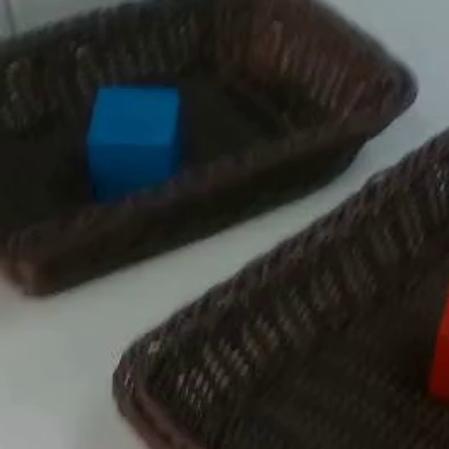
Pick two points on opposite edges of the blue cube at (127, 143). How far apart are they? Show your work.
True span ≈ 5.3 cm
Opposite edges: (87, 143), (180, 143)
Span in pixels = 180 − 87 = 93 px
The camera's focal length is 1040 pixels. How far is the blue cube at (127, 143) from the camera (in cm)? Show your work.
Distance from the camera = focal length × true span ÷ span in pixels = 1040 × 5.3 ÷ 93 = 59.3 cm
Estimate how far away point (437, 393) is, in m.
0.51
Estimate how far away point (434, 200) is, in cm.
57.0
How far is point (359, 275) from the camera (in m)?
0.55
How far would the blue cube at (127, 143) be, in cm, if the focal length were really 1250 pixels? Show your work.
Distance from the camera = focal length × true span ÷ span in pixels = 1250 × 5.3 ÷ 93 = 71.2 cm
